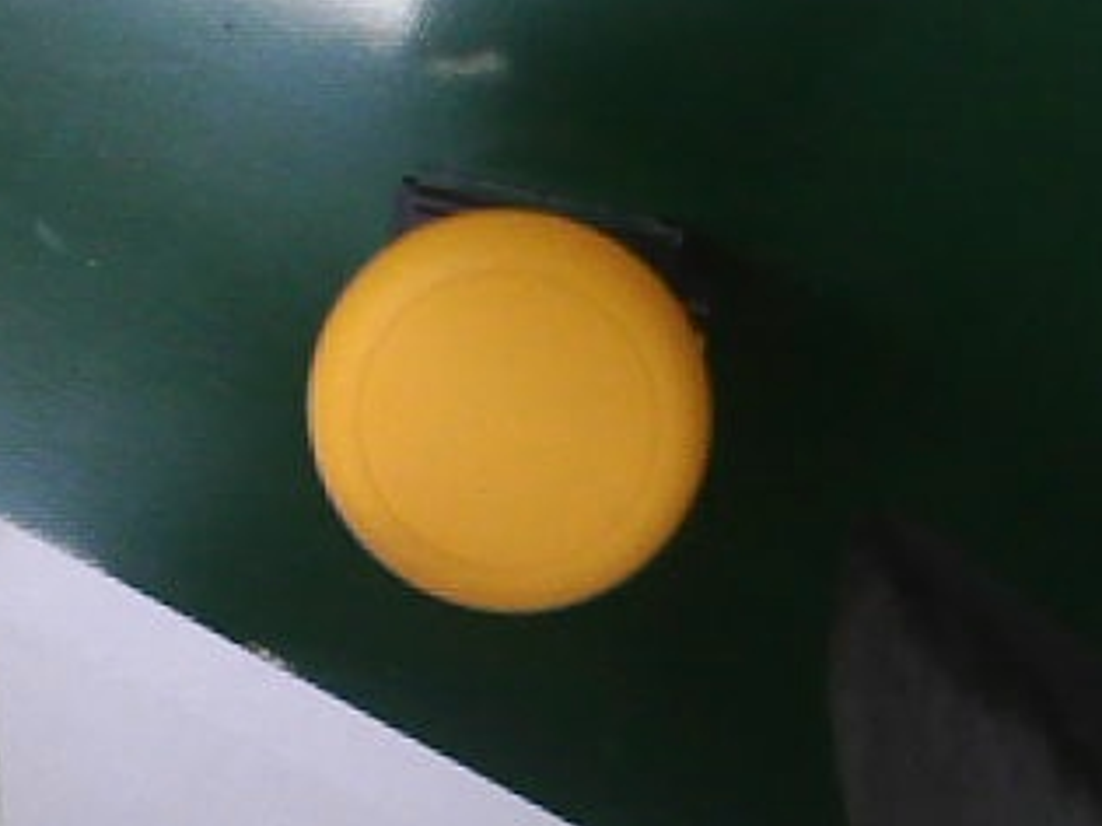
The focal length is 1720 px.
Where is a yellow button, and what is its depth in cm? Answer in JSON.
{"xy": [509, 379], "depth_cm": 14.6}
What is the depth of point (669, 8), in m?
0.223
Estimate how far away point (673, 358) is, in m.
0.146
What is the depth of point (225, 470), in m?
0.237
